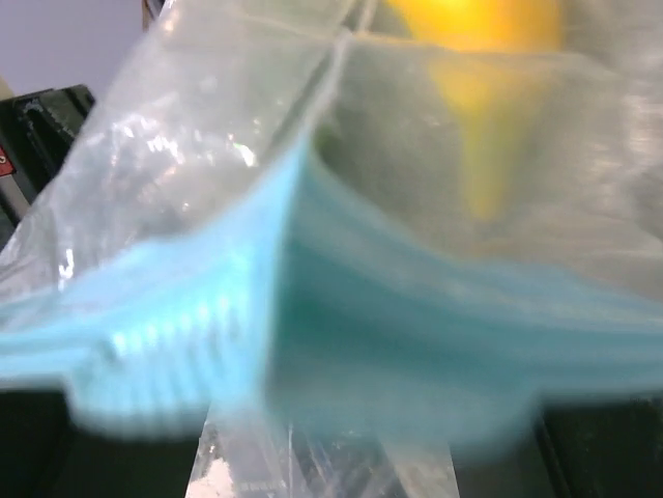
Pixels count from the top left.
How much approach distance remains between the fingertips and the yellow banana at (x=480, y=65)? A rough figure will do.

around 37 mm

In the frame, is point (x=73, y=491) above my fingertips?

no

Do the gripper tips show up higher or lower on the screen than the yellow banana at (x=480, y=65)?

lower

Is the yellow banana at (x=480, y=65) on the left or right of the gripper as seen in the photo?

right

